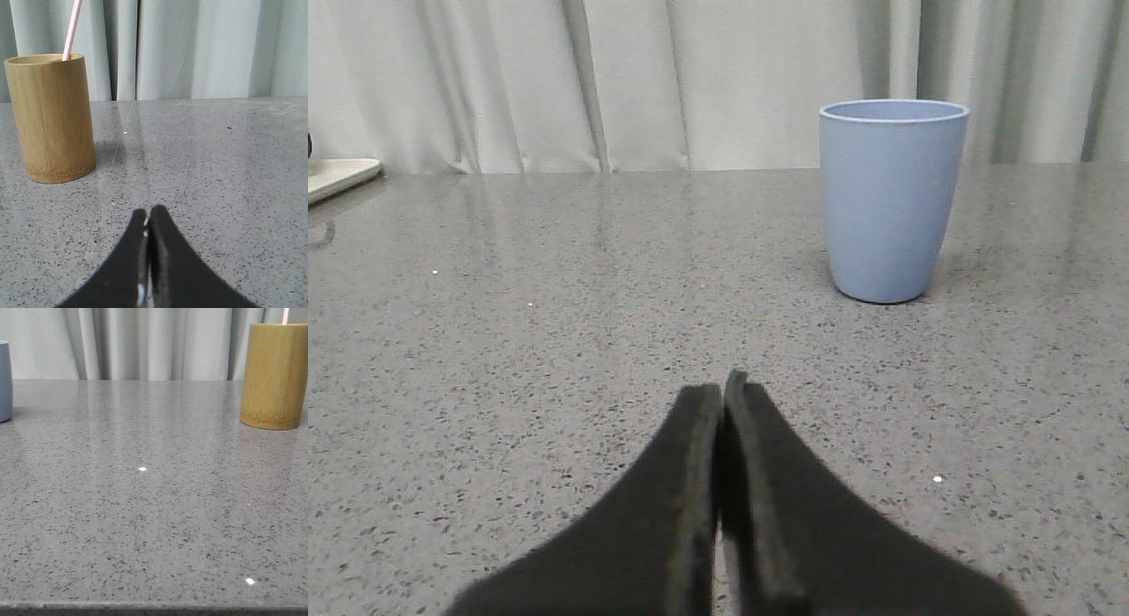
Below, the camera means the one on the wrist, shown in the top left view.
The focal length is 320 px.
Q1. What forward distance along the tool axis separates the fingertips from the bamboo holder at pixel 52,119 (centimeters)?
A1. 21.0 cm forward.

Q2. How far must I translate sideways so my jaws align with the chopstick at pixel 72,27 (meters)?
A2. 0.091 m left, approximately.

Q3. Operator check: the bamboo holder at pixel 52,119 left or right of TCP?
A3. The answer is left.

